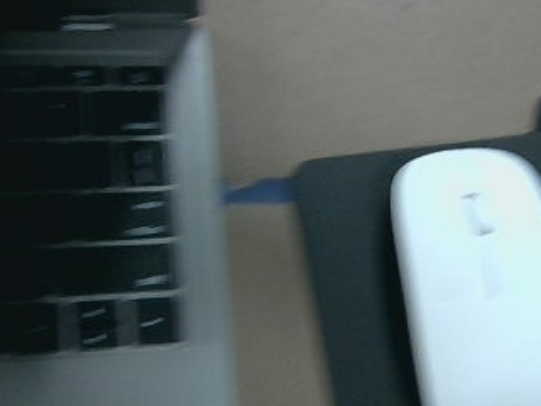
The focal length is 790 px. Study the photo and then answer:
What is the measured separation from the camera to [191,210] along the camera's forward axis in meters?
0.284

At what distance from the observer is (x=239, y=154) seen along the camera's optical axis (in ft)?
0.974

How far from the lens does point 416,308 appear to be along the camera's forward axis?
0.273 metres

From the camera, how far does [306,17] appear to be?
0.308 metres

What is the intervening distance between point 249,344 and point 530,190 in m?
0.117

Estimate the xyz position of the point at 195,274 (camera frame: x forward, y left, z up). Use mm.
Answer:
(283, 26, -25)

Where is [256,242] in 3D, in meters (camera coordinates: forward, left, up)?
(0.292, 0.005, -0.015)

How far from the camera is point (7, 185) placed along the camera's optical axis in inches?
11.10

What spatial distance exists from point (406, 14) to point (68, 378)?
18.6cm

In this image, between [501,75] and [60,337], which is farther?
[501,75]

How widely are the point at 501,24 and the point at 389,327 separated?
13.2 cm

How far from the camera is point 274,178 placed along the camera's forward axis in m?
0.296

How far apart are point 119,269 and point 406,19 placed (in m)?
0.147

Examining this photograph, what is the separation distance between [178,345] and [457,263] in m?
0.103

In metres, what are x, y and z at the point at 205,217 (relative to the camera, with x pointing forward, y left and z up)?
(0.285, 0.023, -0.005)

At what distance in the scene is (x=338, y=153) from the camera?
0.300 meters

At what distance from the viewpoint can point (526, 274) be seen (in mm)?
276

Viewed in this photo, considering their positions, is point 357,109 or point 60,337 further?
point 357,109

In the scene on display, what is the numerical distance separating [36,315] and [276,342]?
0.271ft

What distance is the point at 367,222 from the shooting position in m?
0.295

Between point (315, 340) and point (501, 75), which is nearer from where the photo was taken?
point (315, 340)
